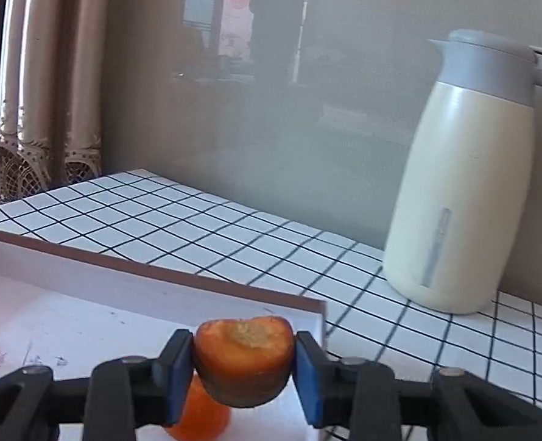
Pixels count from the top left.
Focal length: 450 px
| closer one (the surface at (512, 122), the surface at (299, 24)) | the surface at (512, 122) |
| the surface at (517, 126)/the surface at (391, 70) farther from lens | the surface at (391, 70) |
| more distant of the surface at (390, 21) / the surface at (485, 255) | the surface at (390, 21) |
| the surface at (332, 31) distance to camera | 22 inches |
